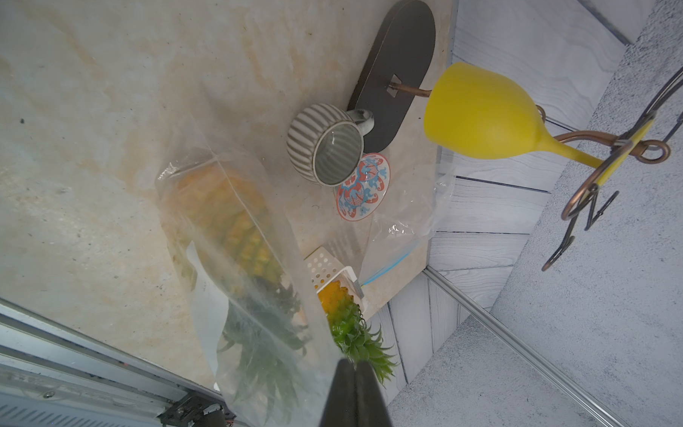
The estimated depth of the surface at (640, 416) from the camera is 56 centimetres.
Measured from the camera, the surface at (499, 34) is 41 centimetres away.
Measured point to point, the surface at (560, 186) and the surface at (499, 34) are 29 centimetres apart.
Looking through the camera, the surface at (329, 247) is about 55 centimetres away.
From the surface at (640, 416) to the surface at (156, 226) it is 106 centimetres.
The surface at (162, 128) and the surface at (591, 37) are 55 centimetres apart.
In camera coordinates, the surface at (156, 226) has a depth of 32 centimetres.
